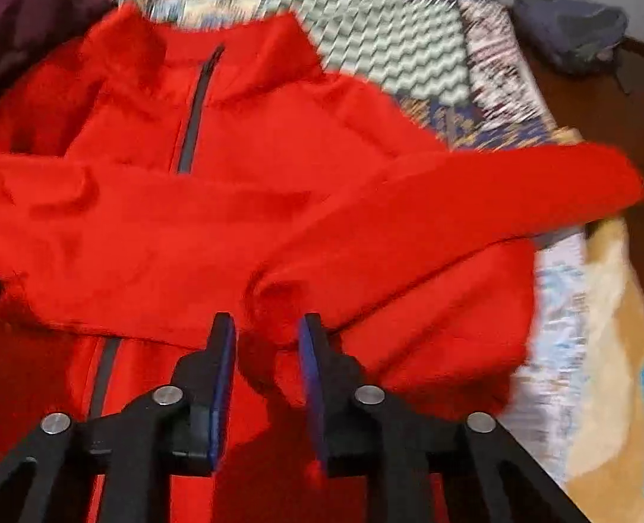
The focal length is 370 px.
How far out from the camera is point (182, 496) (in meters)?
0.128

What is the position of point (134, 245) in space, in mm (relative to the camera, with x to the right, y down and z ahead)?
(-133, -10, 238)

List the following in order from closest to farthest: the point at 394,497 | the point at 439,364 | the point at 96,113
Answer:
the point at 394,497, the point at 439,364, the point at 96,113

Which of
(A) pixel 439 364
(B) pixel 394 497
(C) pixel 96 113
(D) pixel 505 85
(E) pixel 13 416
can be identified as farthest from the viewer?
(D) pixel 505 85

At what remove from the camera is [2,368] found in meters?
0.184

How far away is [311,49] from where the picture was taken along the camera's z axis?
11.44 inches

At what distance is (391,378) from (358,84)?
0.247 metres

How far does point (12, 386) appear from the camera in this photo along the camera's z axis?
6.96 inches

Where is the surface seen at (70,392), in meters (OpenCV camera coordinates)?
(-0.148, 0.084, 0.174)

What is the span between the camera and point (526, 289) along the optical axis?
143 millimetres

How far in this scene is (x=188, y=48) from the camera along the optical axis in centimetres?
29.6

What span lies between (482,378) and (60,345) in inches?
9.51

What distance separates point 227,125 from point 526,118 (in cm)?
27.0

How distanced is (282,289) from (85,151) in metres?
0.249

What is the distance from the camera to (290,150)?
0.887ft

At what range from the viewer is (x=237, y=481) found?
0.132 metres

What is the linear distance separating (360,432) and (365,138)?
0.238 meters

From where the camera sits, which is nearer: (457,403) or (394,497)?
(394,497)

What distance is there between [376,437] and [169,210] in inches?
9.19

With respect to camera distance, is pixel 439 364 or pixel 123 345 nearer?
pixel 439 364

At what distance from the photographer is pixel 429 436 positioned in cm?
7.1

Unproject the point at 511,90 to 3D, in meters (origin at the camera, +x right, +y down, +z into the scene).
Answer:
(0.214, -0.177, 0.331)

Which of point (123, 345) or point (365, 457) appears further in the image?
point (123, 345)
